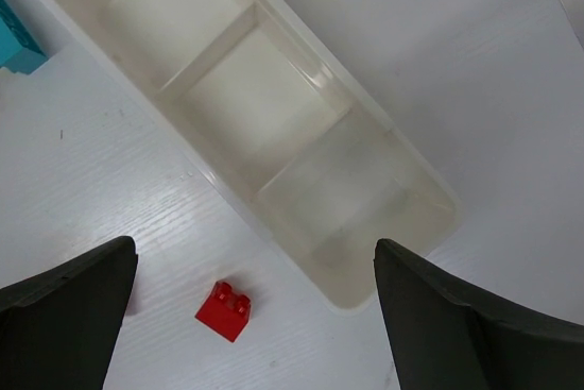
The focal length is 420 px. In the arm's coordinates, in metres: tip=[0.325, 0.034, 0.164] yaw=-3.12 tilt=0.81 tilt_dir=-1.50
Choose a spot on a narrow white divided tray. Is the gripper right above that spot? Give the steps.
Narrow white divided tray: pixel (260, 102)
Going straight down, the gripper lands at: (269, 216)
Gap right in the image ≈ -0.009 m
Gap up in the image ≈ 0.074 m
Image right, in the arm's axes = (cos(yaw), sin(yaw)) = (cos(-3.12), sin(-3.12)) = (-1.000, -0.022)
Image up, in the arm's axes = (-sin(yaw), cos(yaw)) = (0.022, -1.000)
Move = gap right × image right + gap up × image up = -0.009 × (-1.000, -0.022) + 0.074 × (0.022, -1.000) = (0.011, -0.074) m
New position = tip + move = (0.325, 0.034) + (0.011, -0.074) = (0.336, -0.040) m
Distance to move = √(0.011² + (-0.074)²) = 0.075 m
Lined up (within 0.02 m)? 0.075 ≥ 0.02, so no
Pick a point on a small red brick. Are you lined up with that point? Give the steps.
Small red brick: pixel (225, 310)
Going straight down, the gripper lands at: (269, 216)
Gap right in the image ≈ -0.030 m
Gap up in the image ≈ -0.065 m
Image right, in the arm's axes = (cos(yaw), sin(yaw)) = (cos(-3.12), sin(-3.12)) = (-1.000, -0.022)
Image up, in the arm's axes = (-sin(yaw), cos(yaw)) = (0.022, -1.000)
Move = gap right × image right + gap up × image up = -0.030 × (-1.000, -0.022) + (-0.065) × (0.022, -1.000) = (0.029, 0.066) m
New position = tip + move = (0.325, 0.034) + (0.029, 0.066) = (0.354, 0.100) m
Distance to move = √(0.029² + 0.066²) = 0.072 m
Lined up (within 0.02 m)? 0.072 ≥ 0.02, so no
